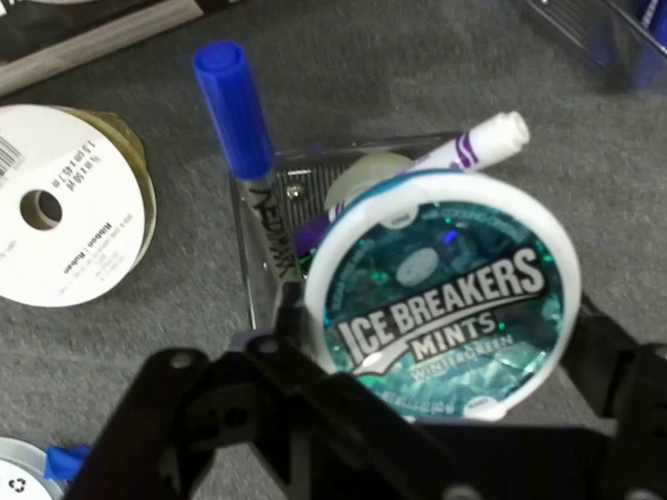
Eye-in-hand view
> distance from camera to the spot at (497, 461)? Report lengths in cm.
8.6 cm
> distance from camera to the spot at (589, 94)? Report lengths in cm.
27.4 cm
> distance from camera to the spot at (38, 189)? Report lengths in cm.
25.0 cm
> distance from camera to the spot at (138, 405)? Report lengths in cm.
9.6 cm
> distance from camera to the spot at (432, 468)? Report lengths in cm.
7.4 cm
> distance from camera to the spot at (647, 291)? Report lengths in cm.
30.5 cm
